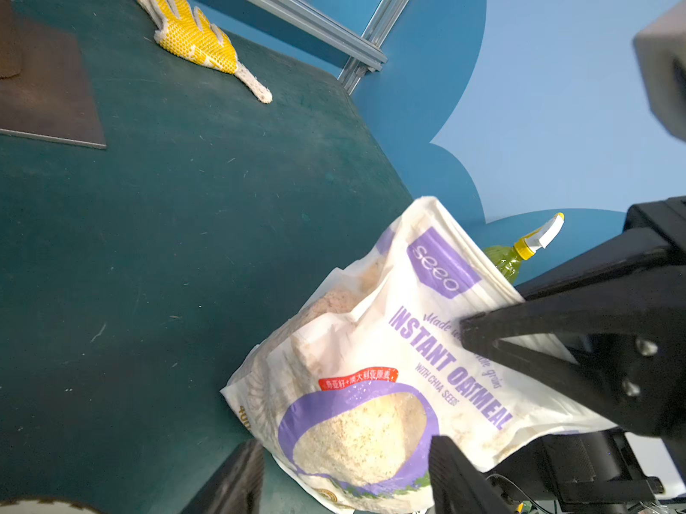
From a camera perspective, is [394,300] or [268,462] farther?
[268,462]

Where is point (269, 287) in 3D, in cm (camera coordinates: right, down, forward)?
(-7.4, 3.0, 29.1)

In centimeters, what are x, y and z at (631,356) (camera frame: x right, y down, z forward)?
(10.0, 3.2, 9.6)

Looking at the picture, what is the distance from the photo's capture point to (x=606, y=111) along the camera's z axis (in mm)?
460

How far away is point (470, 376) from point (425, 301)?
0.137ft

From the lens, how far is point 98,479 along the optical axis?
0.159 meters

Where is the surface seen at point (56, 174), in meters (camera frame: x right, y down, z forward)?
(-0.220, -0.059, 0.229)

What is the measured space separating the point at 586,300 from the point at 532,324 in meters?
0.019

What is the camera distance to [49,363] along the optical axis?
0.173 meters

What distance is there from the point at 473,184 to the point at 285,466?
0.568 m

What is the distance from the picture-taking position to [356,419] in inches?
5.41

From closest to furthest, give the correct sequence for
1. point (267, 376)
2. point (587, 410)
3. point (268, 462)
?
point (587, 410)
point (267, 376)
point (268, 462)

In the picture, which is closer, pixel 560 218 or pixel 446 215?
pixel 446 215

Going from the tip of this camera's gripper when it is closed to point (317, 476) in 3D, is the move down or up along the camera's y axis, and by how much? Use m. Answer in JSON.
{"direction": "down", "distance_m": 0.068}

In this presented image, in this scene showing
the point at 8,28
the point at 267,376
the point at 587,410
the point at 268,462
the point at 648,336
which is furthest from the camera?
the point at 8,28

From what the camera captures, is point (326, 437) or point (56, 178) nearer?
point (326, 437)

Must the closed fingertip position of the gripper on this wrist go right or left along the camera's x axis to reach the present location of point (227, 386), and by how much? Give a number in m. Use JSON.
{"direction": "left", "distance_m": 0.085}

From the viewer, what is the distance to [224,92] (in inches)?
15.73

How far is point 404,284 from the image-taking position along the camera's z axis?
125 millimetres

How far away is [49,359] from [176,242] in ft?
0.372

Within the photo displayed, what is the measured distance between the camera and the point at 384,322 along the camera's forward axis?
125 millimetres

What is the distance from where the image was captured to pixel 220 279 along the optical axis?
0.265 m

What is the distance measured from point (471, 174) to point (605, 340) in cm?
53.6

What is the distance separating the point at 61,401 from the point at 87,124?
217 mm

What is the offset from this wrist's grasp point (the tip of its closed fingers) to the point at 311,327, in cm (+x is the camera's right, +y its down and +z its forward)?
(-1.6, -2.5, 4.4)

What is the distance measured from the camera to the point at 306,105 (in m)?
0.517

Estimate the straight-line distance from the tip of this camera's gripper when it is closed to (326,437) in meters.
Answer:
0.060
